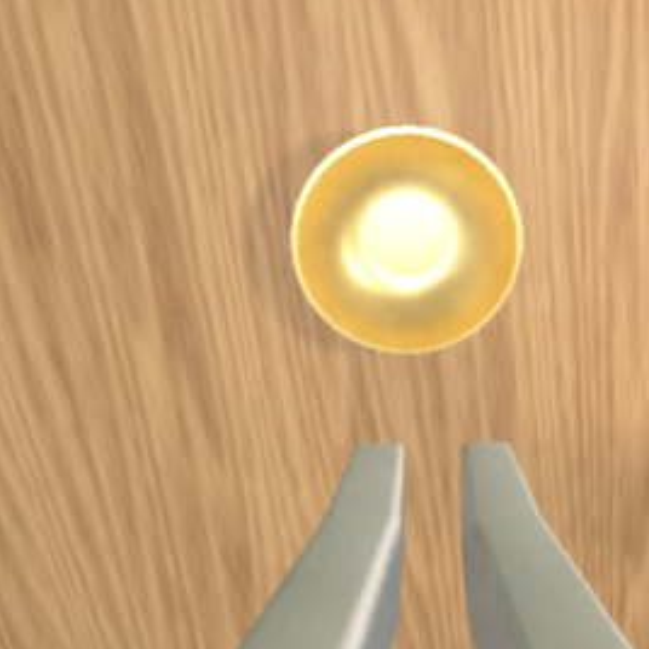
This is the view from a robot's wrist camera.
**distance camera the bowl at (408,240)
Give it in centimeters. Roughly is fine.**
Roughly 42 centimetres.

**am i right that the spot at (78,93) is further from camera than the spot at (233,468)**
Nope.

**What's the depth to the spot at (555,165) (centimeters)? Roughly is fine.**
Roughly 39 centimetres.

